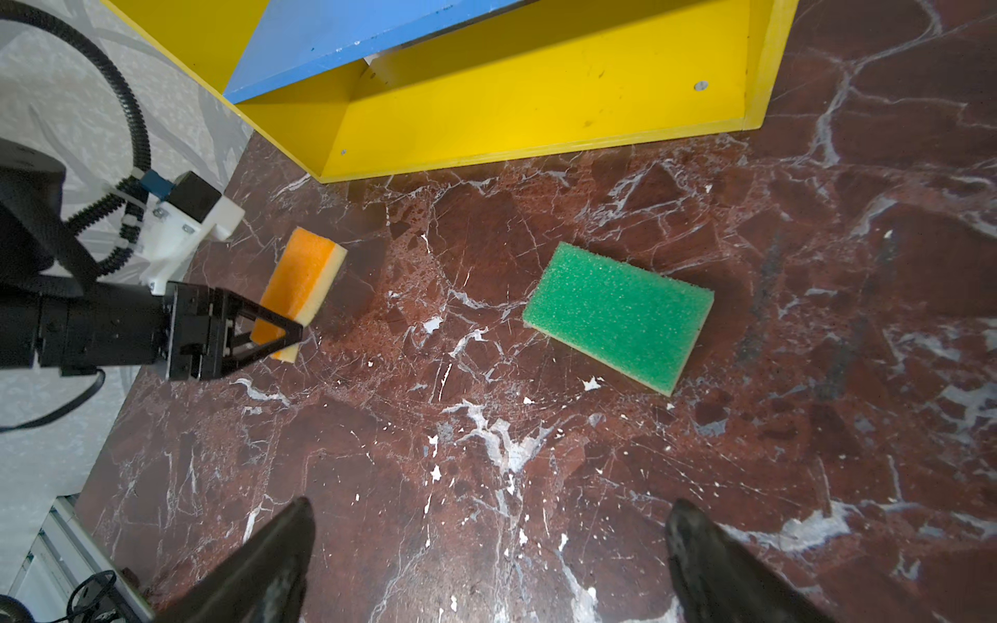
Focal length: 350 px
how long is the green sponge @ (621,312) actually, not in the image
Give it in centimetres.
11.4
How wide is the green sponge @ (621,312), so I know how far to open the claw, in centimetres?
6.7
